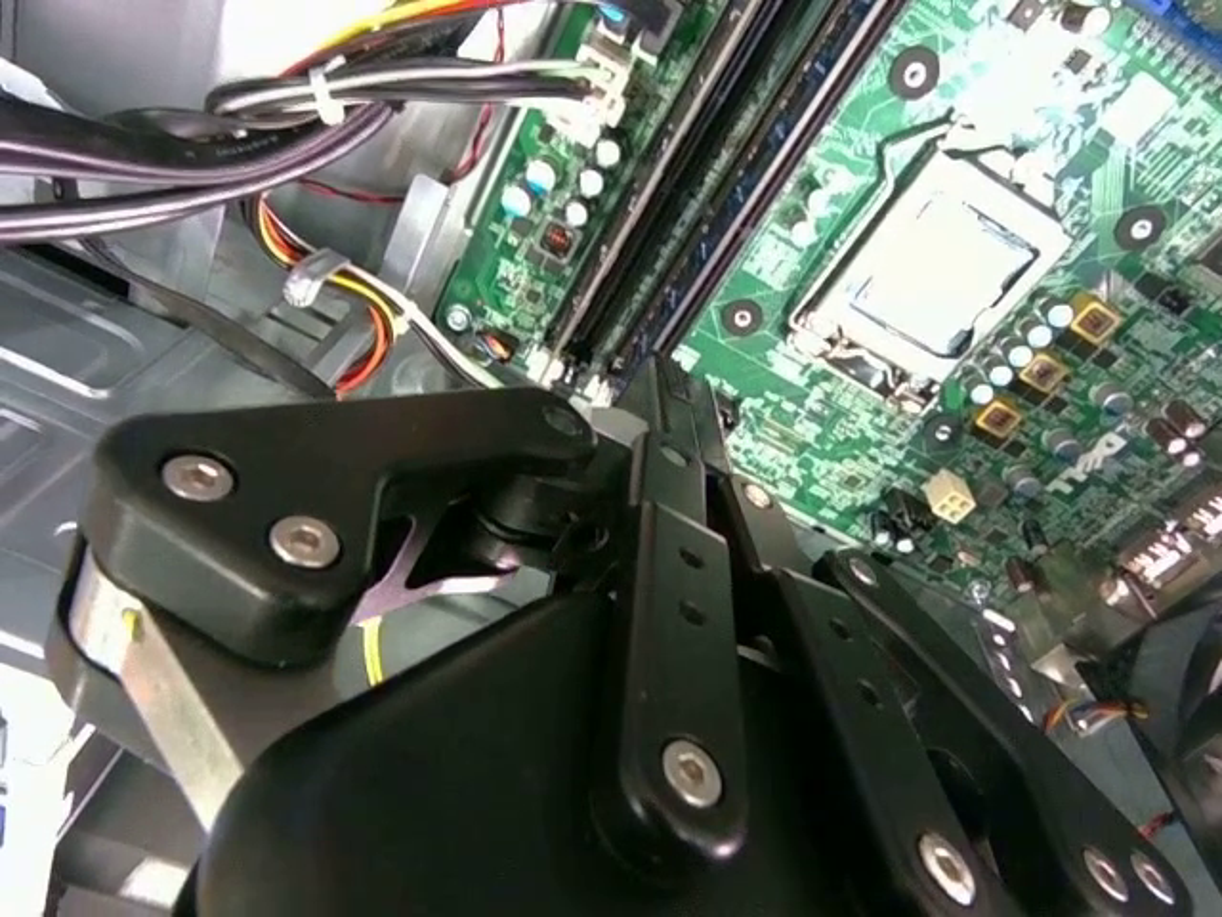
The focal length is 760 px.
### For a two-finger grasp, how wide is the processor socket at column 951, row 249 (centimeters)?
6.4 cm.

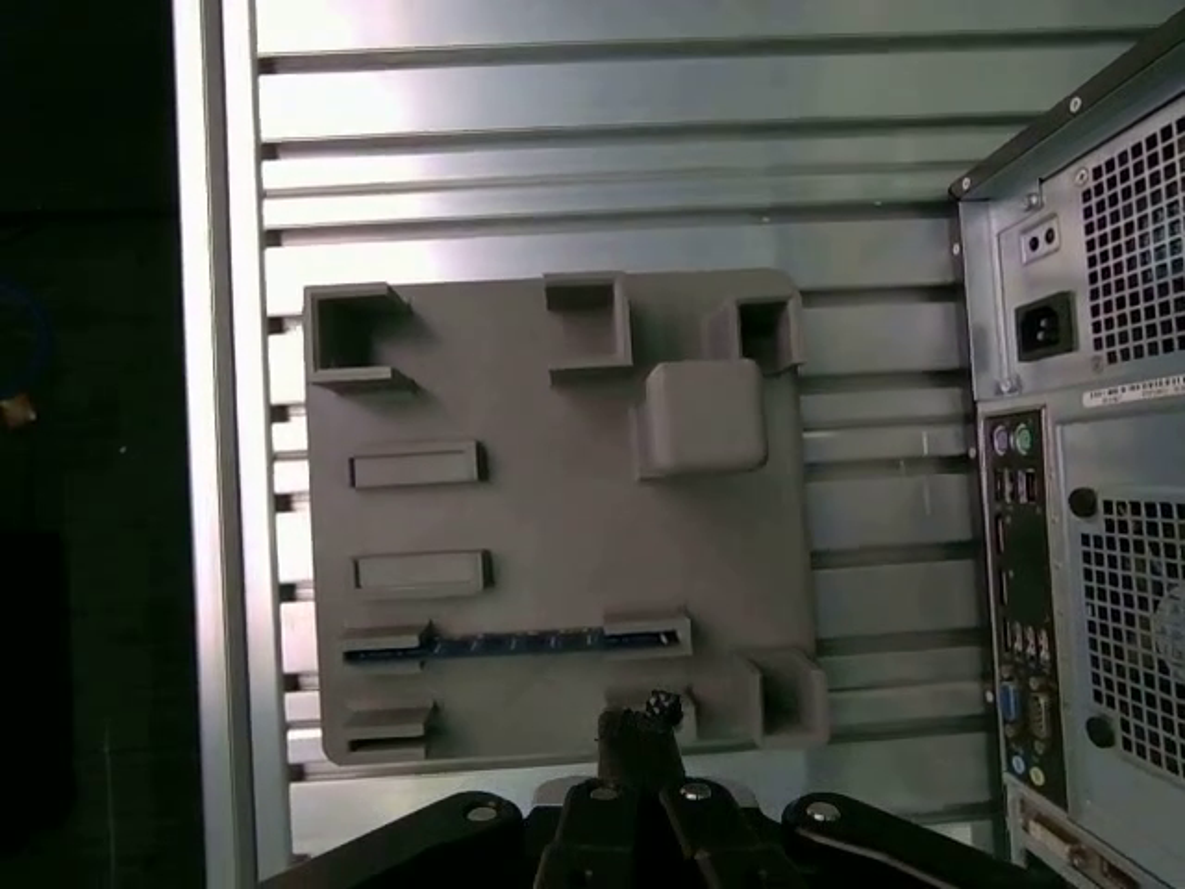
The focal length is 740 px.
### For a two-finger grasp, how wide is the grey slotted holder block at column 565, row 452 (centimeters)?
21.5 cm.

